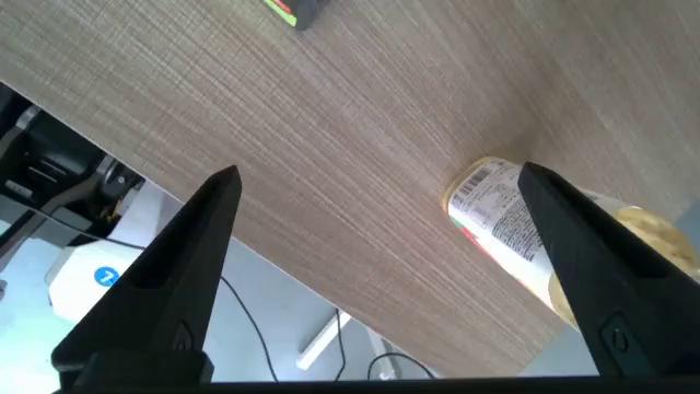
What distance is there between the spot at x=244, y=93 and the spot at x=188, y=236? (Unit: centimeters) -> 16.2cm
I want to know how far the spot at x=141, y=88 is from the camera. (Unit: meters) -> 0.216m
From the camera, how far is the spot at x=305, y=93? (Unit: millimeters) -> 236mm
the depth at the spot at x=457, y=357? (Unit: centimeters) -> 33.3cm
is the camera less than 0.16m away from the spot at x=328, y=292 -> No
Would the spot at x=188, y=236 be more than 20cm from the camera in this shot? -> No
